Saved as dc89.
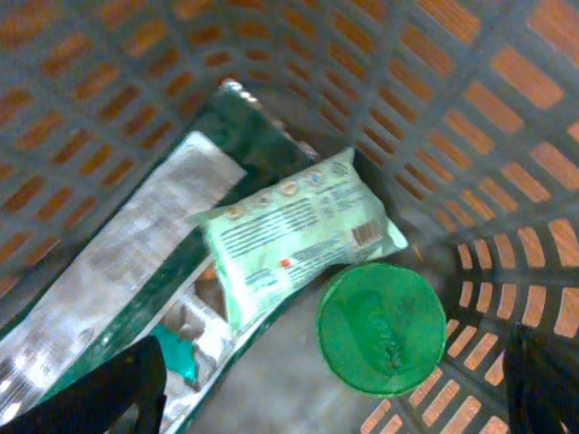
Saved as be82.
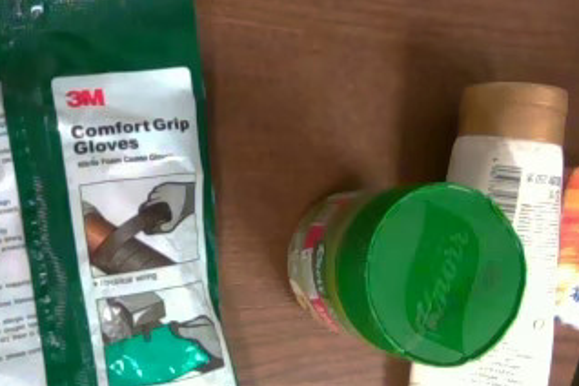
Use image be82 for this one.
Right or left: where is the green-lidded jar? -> right
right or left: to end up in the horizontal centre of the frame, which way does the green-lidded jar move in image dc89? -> left
